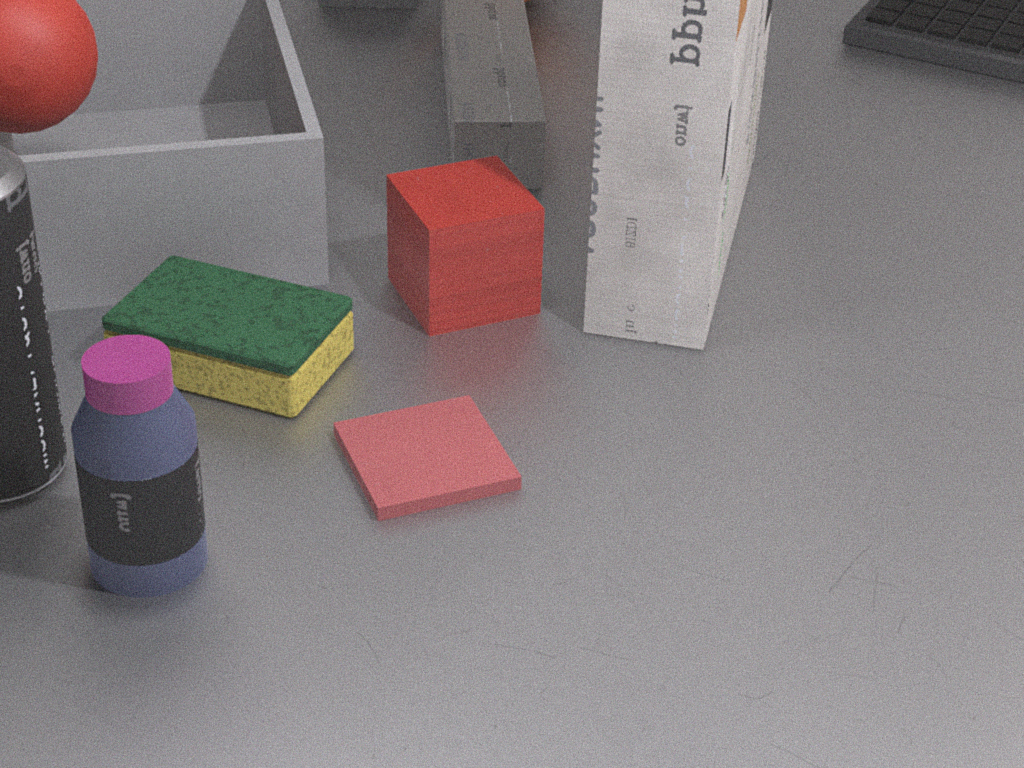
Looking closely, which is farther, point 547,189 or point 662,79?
point 547,189

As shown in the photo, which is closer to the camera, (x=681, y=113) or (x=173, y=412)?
(x=173, y=412)

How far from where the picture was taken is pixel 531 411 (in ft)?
2.421

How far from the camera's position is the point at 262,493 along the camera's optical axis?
27.08 inches

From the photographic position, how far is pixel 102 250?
0.781 metres

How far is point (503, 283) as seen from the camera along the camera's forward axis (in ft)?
2.571

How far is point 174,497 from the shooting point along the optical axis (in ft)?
2.028

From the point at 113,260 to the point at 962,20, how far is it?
543mm

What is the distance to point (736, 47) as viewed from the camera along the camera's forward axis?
0.704m

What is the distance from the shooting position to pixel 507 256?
0.777 meters

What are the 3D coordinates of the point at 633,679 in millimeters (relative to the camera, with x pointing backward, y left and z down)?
(-609, -42, 102)

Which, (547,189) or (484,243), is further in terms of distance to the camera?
(547,189)

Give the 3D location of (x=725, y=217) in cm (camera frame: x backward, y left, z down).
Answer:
(-78.9, -9.5, -7.4)

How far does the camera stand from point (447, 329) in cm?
78.5

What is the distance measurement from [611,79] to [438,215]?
10.0 centimetres

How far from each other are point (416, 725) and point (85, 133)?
1.520 feet

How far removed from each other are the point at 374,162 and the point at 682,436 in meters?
0.275

